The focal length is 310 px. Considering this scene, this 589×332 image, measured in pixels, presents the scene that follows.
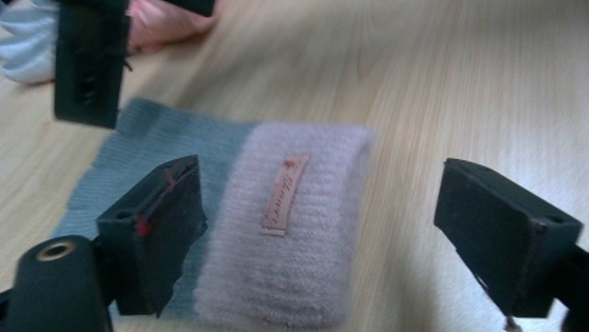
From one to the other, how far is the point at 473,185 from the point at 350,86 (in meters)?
0.115

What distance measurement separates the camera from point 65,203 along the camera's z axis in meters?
0.184

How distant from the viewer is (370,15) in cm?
21.3

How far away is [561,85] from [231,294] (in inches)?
7.11

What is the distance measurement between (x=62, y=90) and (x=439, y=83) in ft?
0.582

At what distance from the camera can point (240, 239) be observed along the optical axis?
132mm

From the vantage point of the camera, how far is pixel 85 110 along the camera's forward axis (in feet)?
0.422

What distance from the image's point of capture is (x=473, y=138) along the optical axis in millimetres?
146

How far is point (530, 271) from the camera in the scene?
2.57 inches

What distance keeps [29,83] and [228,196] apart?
260 mm

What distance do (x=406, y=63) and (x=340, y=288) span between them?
0.431 ft

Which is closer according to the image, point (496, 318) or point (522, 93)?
point (496, 318)

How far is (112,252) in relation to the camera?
66mm

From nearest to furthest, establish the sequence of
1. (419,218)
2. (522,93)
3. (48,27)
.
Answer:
(419,218), (522,93), (48,27)

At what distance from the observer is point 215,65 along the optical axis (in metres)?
0.223

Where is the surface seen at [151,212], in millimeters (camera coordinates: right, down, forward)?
(-32, 11, 70)

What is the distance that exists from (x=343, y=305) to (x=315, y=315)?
12 millimetres

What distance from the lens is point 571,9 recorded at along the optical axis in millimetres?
175

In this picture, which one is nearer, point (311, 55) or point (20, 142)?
point (311, 55)

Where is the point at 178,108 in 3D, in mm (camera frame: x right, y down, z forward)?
(-78, -39, 207)

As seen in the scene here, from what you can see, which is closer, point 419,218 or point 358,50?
point 419,218

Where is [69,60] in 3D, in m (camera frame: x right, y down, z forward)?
(-0.085, -0.040, 0.115)

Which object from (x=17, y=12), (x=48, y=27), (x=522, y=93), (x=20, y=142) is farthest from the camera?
(x=17, y=12)
